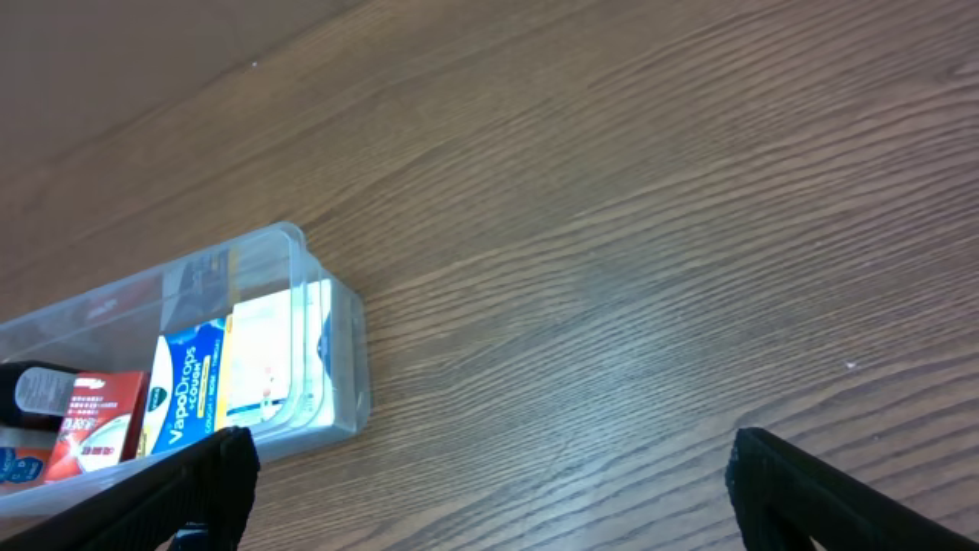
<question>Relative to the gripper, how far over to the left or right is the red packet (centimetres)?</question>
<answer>left: 29.6 cm</answer>
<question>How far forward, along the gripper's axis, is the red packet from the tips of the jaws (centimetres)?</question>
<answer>21.2 cm</answer>
